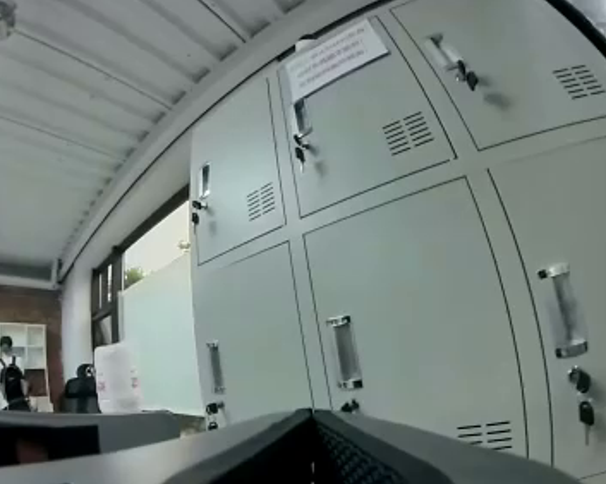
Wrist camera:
Question: Looking at this photo, what's the depth of pixel <359, 102> in cm? Number only.
Answer: 46.1

Question: Looking at this photo, what's the depth of pixel <148, 254> in cm? Number only.
Answer: 269.0

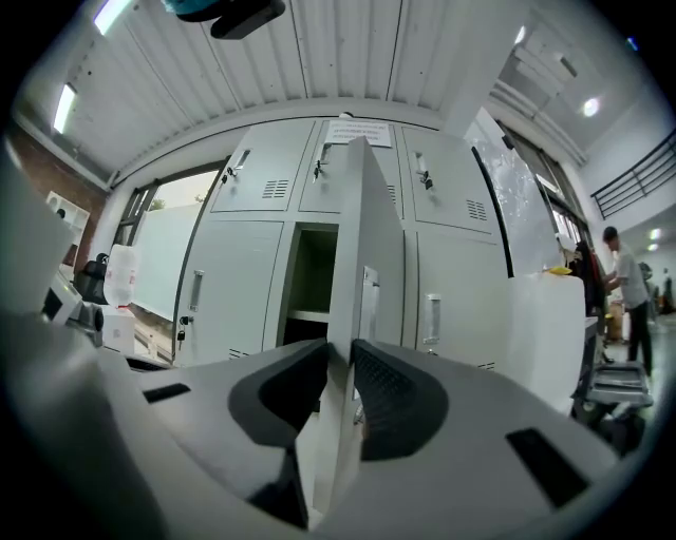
Question: Looking at this photo, what's the depth of pixel <472, 155> in cm? Number only.
Answer: 44.1

Question: Looking at this photo, what's the depth of pixel <461, 285> in cm? Number only.
Answer: 33.1

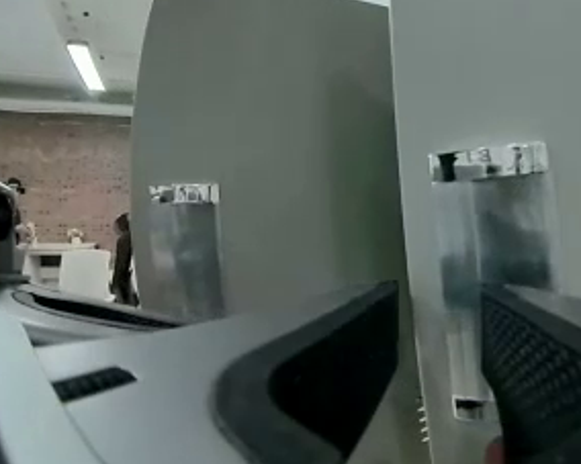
Question: Looking at this photo, what's the depth of pixel <463, 119> in cm? Number only.
Answer: 9.7

Question: Looking at this photo, what's the depth of pixel <422, 13> in cm? Number only.
Answer: 9.9

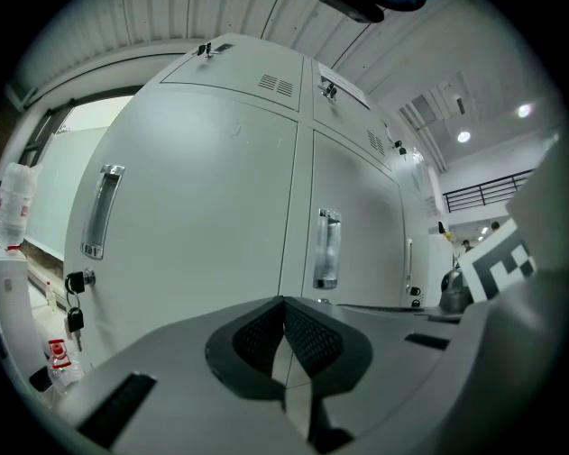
Question: Looking at this photo, what's the depth of the recessed chrome handle seen at <327, 249> in cm? Number only.
Answer: 18.3

Question: Looking at this photo, what's the depth of pixel <373, 304> in cm? Number only.
Answer: 21.1

